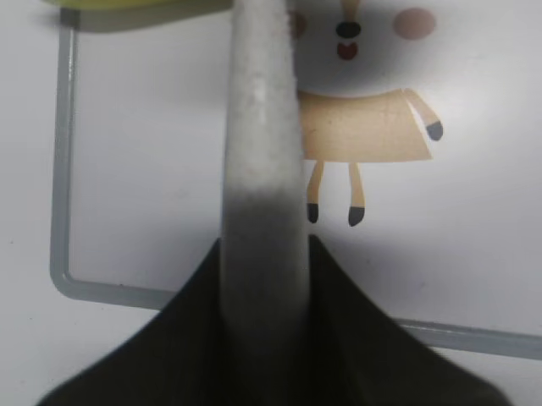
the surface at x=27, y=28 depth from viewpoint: 17 cm.
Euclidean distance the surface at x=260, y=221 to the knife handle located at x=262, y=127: 2 cm.
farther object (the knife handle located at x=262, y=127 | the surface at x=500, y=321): The surface at x=500, y=321.
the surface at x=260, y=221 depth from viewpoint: 9 cm.
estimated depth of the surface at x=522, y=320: 13 cm.
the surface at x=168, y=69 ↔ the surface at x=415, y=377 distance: 13 cm.
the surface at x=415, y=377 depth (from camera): 6 cm.
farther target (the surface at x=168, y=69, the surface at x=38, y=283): The surface at x=38, y=283.
